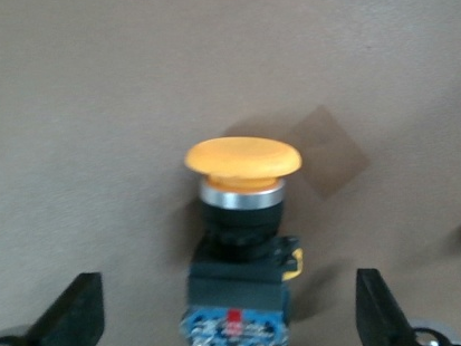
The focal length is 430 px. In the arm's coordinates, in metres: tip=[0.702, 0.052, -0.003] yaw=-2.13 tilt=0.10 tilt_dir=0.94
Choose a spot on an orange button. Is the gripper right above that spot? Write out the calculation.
Orange button: at (240, 251)
Where the gripper would land: (232, 281)
Gap right in the image ≈ 0.006 m
Gap up in the image ≈ 0.018 m
Image right, in the arm's axes = (cos(yaw), sin(yaw)) = (cos(-2.13), sin(-2.13)) = (-0.531, -0.848)
Image up, in the arm's axes = (-sin(yaw), cos(yaw)) = (0.848, -0.531)
Move = gap right × image right + gap up × image up = 0.006 × (-0.531, -0.848) + 0.018 × (0.848, -0.531) = (0.012, -0.015) m
Goal = tip + move = (0.702, 0.052) + (0.012, -0.015) = (0.714, 0.037) m
Distance to move = √(0.012² + (-0.015)²) = 0.019 m
Lined up (within 0.02 m)? 0.019 < 0.02, so yes
